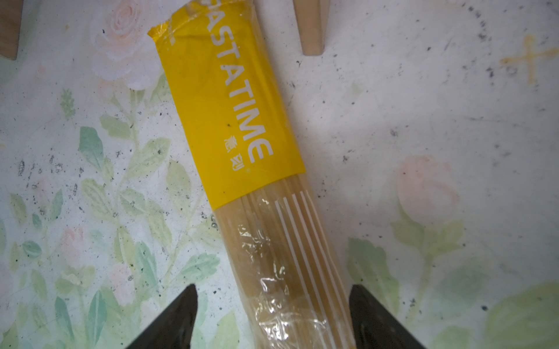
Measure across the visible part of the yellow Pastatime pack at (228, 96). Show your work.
Physical size ≈ 7.8 cm
Endpoints: (178, 114), (275, 80)
Size in the image = sqrt((275 - 178)^2 + (114 - 80)^2) = 103 px
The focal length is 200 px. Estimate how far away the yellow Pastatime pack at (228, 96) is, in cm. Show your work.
Depth = focal length * physical size / size in the image = 200 * 7.8 / 103 = 15.1 cm
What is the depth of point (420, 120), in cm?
12.9
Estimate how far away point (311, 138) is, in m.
0.148
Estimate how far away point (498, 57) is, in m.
0.119
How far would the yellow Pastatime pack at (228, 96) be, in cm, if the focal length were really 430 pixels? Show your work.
Depth = focal length * physical size / size in the image = 430 * 7.8 / 103 = 32.6 cm
